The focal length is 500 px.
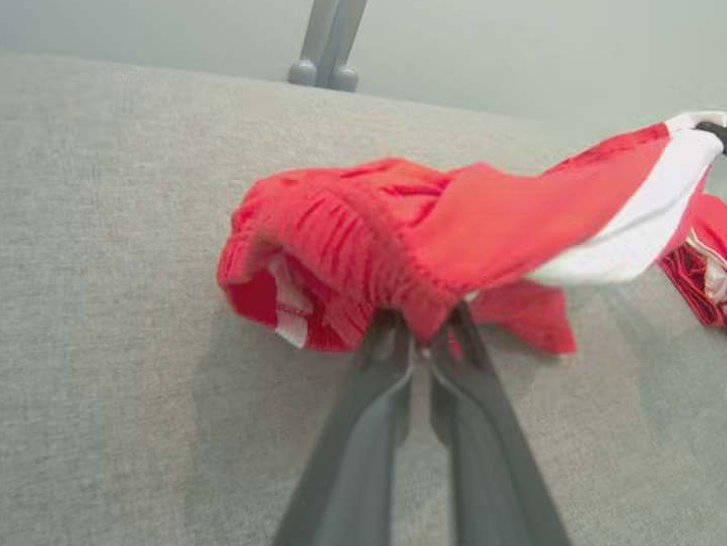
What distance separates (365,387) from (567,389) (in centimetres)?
26.3

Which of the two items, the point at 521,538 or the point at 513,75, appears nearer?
the point at 521,538

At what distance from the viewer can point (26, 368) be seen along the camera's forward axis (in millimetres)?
213

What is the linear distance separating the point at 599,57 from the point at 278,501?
970mm

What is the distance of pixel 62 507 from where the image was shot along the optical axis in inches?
7.41

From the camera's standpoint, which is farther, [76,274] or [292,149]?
[292,149]

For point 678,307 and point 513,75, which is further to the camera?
point 513,75

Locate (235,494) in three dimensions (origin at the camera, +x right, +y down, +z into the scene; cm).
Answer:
(-5.3, 9.2, 20.9)

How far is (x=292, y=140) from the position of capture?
375 millimetres

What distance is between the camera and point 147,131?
13.04 inches

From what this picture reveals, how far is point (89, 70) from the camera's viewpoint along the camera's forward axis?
36.3 centimetres

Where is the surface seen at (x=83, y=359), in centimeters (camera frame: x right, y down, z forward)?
(-12.0, 3.7, 22.2)

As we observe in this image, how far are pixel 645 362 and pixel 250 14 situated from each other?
61.1 cm

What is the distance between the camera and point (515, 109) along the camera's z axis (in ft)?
3.05

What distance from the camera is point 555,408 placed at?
29.1cm

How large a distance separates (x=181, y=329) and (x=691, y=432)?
33.6cm

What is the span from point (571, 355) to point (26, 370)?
0.977 feet

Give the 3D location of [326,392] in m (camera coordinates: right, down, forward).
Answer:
(-0.018, 0.059, 0.248)

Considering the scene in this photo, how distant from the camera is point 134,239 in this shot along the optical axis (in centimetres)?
26.9

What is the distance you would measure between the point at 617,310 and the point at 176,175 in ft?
1.07

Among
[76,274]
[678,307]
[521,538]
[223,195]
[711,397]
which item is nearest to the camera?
[521,538]

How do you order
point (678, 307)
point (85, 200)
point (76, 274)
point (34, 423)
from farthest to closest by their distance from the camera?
point (678, 307) → point (85, 200) → point (76, 274) → point (34, 423)

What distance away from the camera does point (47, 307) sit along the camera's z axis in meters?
0.23
